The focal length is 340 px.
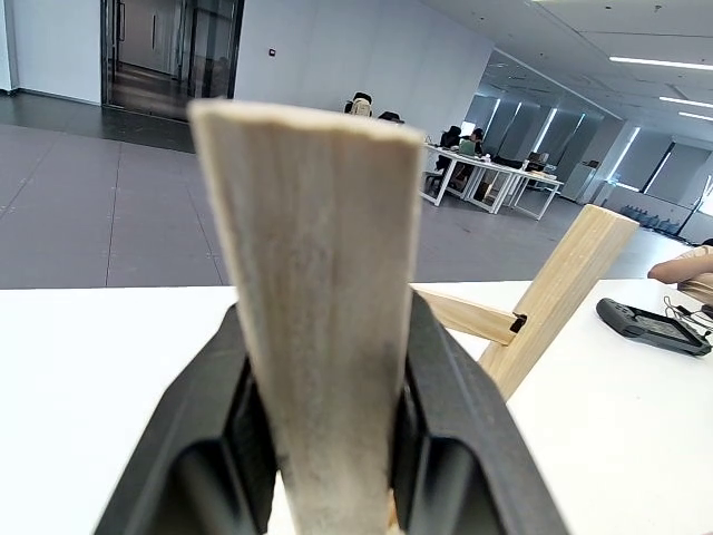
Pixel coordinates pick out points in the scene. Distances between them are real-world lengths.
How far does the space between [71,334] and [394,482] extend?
0.37 meters

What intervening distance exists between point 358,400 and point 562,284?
0.15m

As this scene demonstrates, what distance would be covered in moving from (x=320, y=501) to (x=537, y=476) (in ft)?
0.15

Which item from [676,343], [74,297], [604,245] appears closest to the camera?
[604,245]

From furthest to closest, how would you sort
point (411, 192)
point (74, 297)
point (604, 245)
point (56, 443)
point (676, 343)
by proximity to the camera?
point (676, 343)
point (74, 297)
point (56, 443)
point (604, 245)
point (411, 192)

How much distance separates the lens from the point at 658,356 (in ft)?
2.05

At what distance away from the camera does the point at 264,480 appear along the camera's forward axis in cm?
6.5

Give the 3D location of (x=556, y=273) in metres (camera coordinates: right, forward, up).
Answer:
(0.104, 0.174, 0.005)

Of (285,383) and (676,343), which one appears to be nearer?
(285,383)

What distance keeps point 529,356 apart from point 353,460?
0.14 metres

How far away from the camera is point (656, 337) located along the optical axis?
64.8 centimetres

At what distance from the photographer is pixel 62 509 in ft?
0.65

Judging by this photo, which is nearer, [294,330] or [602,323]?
[294,330]

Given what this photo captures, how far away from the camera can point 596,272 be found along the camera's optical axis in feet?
0.55

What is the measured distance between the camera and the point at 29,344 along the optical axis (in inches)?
11.48

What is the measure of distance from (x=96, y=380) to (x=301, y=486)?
297 millimetres

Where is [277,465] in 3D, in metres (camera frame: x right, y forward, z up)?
(-0.015, 0.068, -0.037)

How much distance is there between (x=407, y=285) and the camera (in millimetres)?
54

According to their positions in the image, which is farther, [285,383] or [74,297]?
[74,297]

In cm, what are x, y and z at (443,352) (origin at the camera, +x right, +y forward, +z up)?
(1.6, 6.1, -1.3)

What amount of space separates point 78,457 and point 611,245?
34.3 cm

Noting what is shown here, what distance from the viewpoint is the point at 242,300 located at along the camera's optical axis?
0.180 feet

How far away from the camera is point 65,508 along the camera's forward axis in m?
0.20
